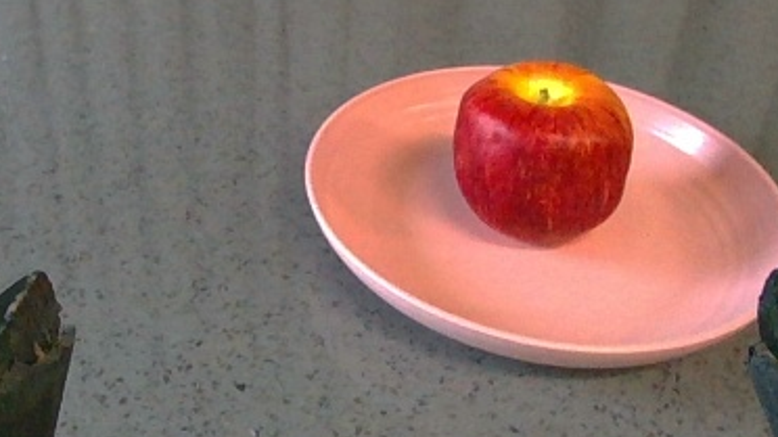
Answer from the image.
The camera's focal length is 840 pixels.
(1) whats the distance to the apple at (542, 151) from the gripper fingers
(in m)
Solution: The gap between the jaw tips and the apple at (542, 151) is about 0.222m.
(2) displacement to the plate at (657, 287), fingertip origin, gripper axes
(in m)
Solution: The arm brings its fingertips to the plate at (657, 287) by translating the gripper 0.124m to the right, 0.155m down and 0.170m forward.
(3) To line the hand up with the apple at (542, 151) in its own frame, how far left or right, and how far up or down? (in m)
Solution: In the gripper's frame, pointing the fingers straight at the apple at (542, 151) calls for a shift of 0.074m to the right and 0.100m down.
